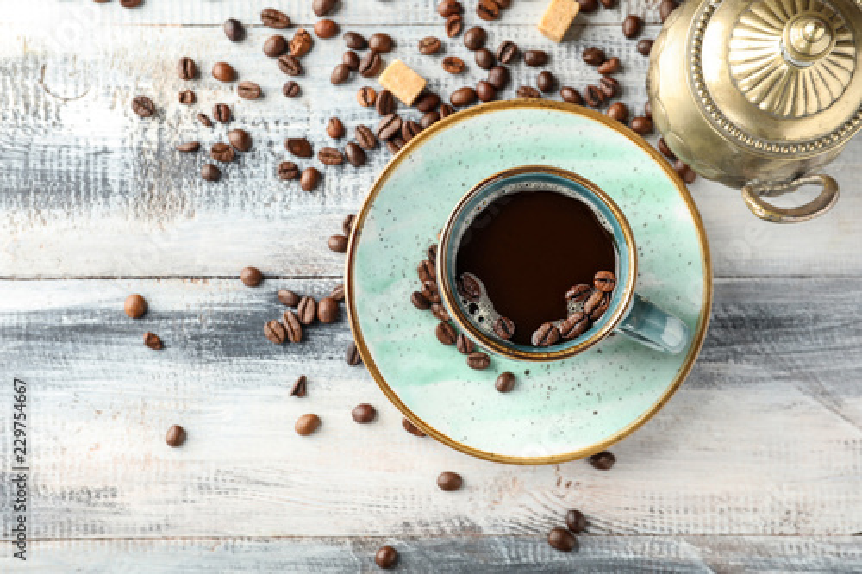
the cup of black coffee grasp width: 75 mm
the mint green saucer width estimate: 145 mm
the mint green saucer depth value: 523 mm
